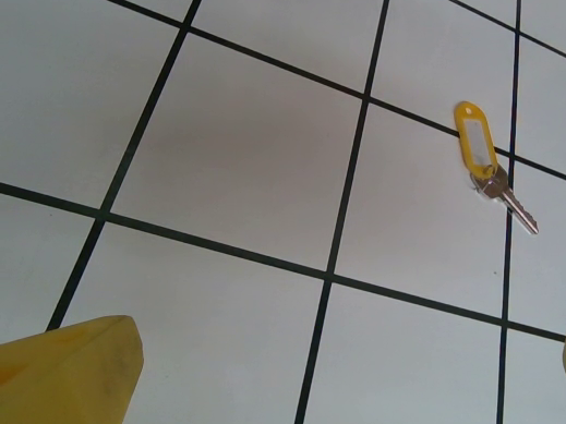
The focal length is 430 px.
Which way does the small silvery key at column 488, row 174 travel if it's shoved inward, toward the photo's middle, left or right?

left

Which direction, right or left, would the yellow plastic tag at column 471, row 122 travel in this view if relocated to the gripper's other side?

left

